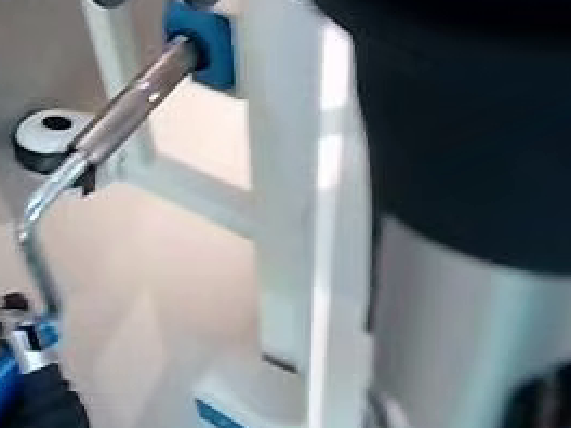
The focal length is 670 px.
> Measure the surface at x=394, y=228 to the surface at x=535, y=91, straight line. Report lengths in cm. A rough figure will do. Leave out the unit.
3
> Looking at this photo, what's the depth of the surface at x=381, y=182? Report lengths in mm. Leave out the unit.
95
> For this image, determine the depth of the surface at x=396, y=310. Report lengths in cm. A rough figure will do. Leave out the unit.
10
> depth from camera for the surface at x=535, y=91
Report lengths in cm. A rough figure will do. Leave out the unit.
7
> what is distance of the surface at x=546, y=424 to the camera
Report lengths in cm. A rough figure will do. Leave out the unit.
11
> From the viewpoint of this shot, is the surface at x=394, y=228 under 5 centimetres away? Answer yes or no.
No.
